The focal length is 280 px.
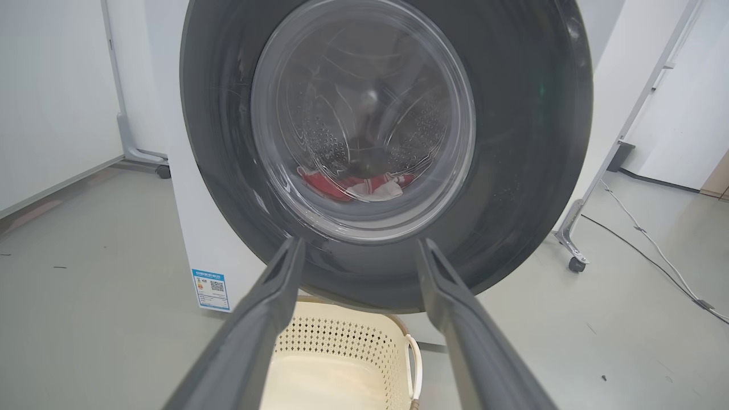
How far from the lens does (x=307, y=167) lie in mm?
478

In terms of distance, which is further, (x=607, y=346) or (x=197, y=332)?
(x=607, y=346)

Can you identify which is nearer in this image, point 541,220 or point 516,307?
point 541,220

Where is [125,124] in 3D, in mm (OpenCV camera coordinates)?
(-918, -362, 1014)

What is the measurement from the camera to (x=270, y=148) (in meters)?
0.429

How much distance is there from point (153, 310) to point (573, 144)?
79.8 centimetres

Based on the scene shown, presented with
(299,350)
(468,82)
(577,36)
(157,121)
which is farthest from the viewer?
(157,121)

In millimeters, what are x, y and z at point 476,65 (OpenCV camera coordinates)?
(130, -183, 325)

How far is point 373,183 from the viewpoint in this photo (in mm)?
483

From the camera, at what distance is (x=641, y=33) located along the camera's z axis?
0.749 metres

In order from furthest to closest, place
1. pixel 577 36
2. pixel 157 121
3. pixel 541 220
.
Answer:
pixel 157 121, pixel 541 220, pixel 577 36

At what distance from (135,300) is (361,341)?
20.73 inches

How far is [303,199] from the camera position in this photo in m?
0.461

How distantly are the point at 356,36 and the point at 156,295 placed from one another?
2.291ft

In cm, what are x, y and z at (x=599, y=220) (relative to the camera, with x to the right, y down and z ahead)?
(133.0, 0.3, 155.7)

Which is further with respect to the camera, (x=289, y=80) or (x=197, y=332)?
(x=197, y=332)

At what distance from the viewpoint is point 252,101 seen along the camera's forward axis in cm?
38.5

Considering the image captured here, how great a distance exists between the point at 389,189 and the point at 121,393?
58.2cm

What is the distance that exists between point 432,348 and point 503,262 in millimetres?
422

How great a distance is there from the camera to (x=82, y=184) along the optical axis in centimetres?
98.0

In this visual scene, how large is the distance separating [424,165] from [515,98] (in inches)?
6.17

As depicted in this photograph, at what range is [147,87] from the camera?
0.949 meters

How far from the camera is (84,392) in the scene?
0.441 m
